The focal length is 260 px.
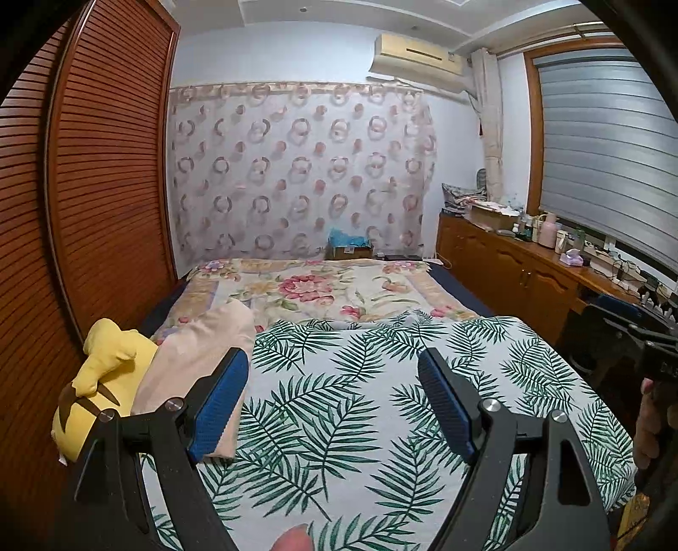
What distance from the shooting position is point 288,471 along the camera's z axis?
0.20m

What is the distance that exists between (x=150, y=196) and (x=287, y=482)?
3.634 feet

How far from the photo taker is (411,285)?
127.0cm

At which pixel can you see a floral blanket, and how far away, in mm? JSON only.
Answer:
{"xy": [322, 288], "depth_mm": 1192}

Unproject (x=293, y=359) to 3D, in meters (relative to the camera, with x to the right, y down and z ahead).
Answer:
(-0.055, 0.104, 0.357)

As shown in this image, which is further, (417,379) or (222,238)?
(222,238)

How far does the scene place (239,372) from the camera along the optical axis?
10.5 centimetres

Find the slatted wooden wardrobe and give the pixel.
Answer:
(85, 191)

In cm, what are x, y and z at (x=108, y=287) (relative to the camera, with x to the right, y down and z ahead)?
(-69.7, 0.6, 59.6)

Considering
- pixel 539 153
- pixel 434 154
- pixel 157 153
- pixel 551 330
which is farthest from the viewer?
pixel 434 154

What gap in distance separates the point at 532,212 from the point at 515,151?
0.54 metres

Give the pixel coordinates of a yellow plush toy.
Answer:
(102,382)

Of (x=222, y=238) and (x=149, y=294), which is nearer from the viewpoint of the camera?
(x=149, y=294)

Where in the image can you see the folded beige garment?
[199, 352]

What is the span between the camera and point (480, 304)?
1.10 meters

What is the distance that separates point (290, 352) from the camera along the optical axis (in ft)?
1.22

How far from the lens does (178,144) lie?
5.101 feet

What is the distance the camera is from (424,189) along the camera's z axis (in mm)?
2037

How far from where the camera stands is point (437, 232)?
2.25 meters

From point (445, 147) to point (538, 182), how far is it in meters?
0.89

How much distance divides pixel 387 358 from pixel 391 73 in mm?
2203
